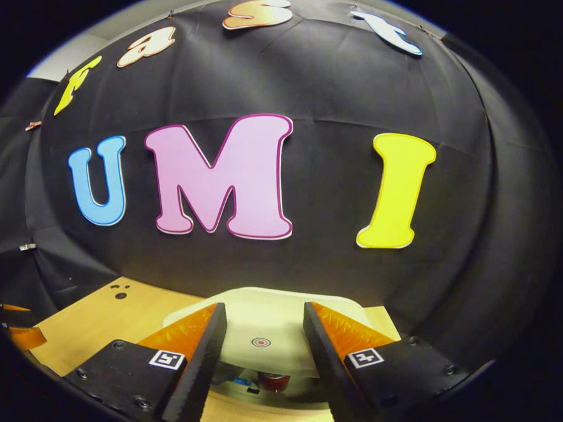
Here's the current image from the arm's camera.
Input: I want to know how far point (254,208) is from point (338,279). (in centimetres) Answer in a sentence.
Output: A string stretched from point (254,208) to point (338,279) would measure 29.9 cm.
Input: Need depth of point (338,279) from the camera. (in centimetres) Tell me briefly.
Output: The picture puts point (338,279) at a depth of 48.3 cm.
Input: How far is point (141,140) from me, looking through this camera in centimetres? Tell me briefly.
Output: The camera's distance to point (141,140) comes out to 37.8 cm.
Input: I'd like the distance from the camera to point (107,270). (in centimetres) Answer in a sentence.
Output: From where the picture was taken, point (107,270) is about 61.5 cm away.
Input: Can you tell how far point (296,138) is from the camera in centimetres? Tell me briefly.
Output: The camera is separated from point (296,138) by 36.4 cm.
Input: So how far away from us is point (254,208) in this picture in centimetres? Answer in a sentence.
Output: From where the picture was taken, point (254,208) is about 42.2 cm away.
